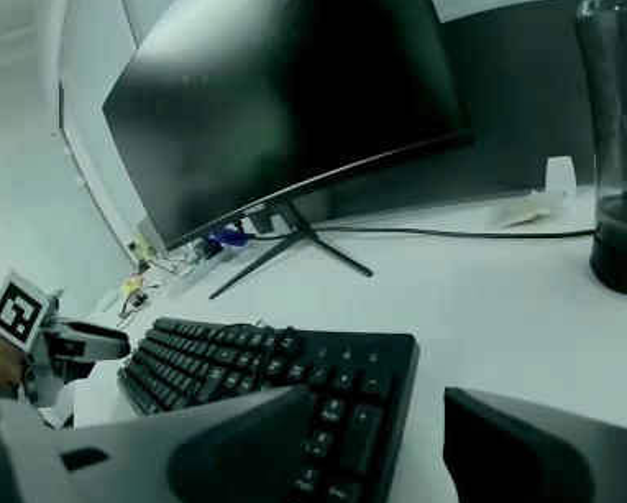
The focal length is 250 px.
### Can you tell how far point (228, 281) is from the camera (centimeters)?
roughly 47.6 cm

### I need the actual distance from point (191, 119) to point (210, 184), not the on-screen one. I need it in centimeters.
roughly 10.8 cm

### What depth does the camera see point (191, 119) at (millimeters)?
roughly 361 mm

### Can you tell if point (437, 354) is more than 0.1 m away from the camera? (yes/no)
yes

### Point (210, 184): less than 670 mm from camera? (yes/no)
yes

